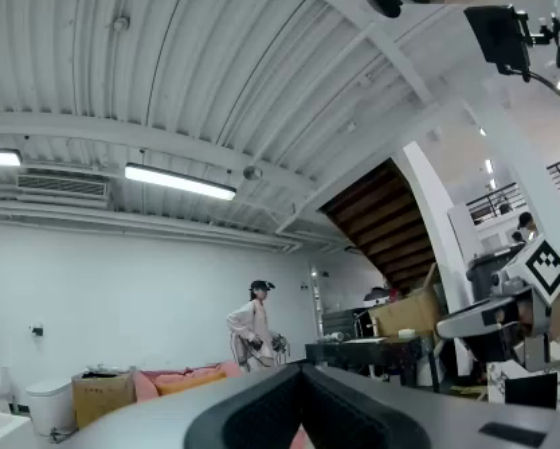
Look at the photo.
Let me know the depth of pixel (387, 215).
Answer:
Pixel (387, 215) is at a depth of 2778 millimetres.
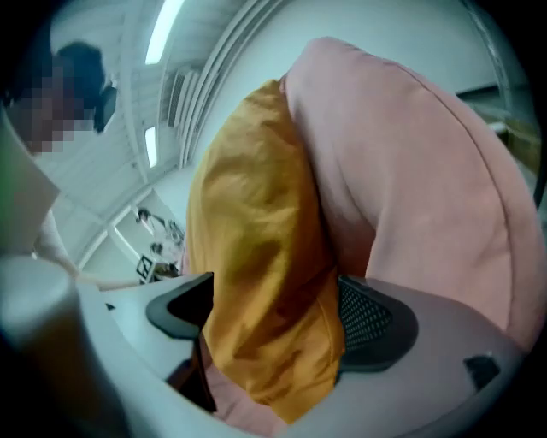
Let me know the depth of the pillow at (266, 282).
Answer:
The pillow at (266, 282) is at a depth of 102 millimetres.
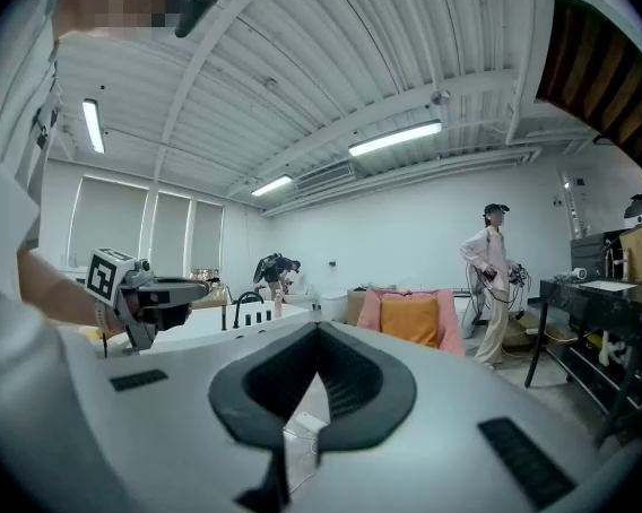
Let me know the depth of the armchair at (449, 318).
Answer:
The armchair at (449, 318) is at a depth of 880 millimetres.
